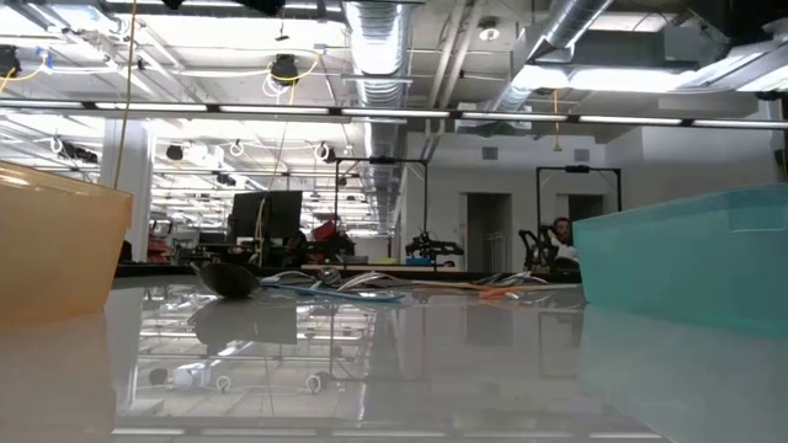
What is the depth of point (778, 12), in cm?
18.3
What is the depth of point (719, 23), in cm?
18.6
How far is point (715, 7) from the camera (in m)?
0.184
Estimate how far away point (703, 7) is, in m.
0.192
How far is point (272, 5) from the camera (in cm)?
41.9
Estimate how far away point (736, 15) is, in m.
0.183
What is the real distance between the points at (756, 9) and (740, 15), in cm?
0.6
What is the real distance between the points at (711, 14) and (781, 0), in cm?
2.6
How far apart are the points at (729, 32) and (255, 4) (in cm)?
39.2
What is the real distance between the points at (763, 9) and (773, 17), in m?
0.007
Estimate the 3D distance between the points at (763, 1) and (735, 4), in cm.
1.3
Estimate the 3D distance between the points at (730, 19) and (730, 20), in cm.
0.1
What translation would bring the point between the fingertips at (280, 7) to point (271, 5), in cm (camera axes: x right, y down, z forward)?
-0.9, -0.3, 0.1
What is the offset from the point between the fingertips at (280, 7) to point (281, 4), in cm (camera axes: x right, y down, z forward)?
0.4, 0.2, -1.1
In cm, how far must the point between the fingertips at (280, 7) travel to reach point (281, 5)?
1.2
